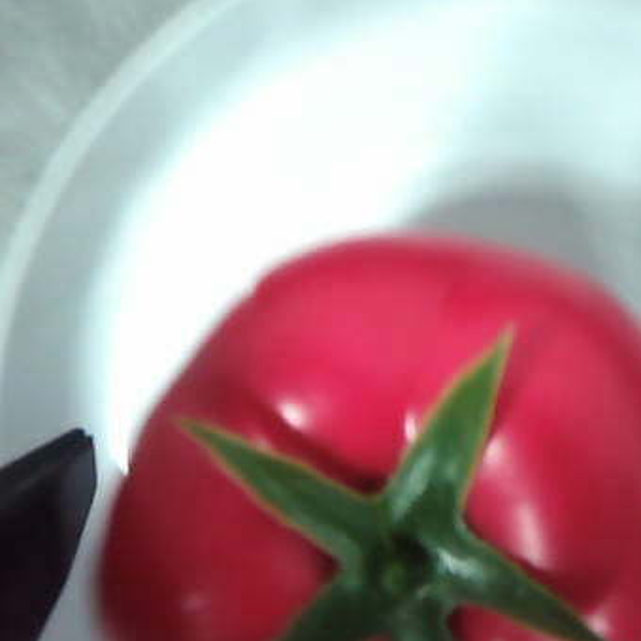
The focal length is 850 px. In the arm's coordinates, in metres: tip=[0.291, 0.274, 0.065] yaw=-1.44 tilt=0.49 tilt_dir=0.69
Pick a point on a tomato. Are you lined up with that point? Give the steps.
Tomato: pixel (406, 436)
Spot straight below the gripper: (413, 454)
Gap right in the picture ≈ 0.005 m
Gap up in the picture ≈ 0.006 m
Picture right, in the arm's axes = (cos(yaw), sin(yaw)) = (cos(-1.44), sin(-1.44)) = (0.130, -0.991)
Picture up, in the arm's axes = (-sin(yaw), cos(yaw)) = (0.991, 0.130)
Move = gap right × picture right + gap up × picture up = 0.005 × (0.130, -0.991) + 0.006 × (0.991, 0.130) = (0.007, -0.004) m
New position = tip + move = (0.291, 0.274) + (0.007, -0.004) = (0.298, 0.270) m
Distance to move = √(0.007² + (-0.004)²) = 0.008 m
Lined up (within 0.02 m)? 0.008 < 0.02, so yes
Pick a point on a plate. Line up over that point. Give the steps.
Plate: pixel (357, 102)
Spot straight below the gripper: (413, 454)
Gap right in the picture ≈ -0.020 m
Gap up in the picture ≈ 0.058 m
Picture right, in the arm's axes = (cos(yaw), sin(yaw)) = (cos(-1.44), sin(-1.44)) = (0.130, -0.991)
Picture up, in the arm's axes = (-sin(yaw), cos(yaw)) = (0.991, 0.130)
Move = gap right × picture right + gap up × picture up = -0.020 × (0.130, -0.991) + 0.058 × (0.991, 0.130) = (0.055, 0.027) m
New position = tip + move = (0.291, 0.274) + (0.055, 0.027) = (0.346, 0.301) m
Distance to move = √(0.055² + 0.027²) = 0.061 m
Lined up before the move (within 0.02 m)? 0.061 ≥ 0.02, so no
